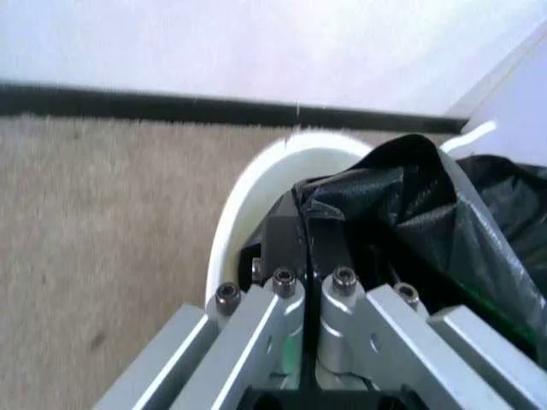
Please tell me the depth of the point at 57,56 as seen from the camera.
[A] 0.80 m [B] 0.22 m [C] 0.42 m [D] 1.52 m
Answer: C
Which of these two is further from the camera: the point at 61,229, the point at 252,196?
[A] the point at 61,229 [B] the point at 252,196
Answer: A
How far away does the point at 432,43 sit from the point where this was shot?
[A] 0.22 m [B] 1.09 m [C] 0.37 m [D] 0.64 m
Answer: D
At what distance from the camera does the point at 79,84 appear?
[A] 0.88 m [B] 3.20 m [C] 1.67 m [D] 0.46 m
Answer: D
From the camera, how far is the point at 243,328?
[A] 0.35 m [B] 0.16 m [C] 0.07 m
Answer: C
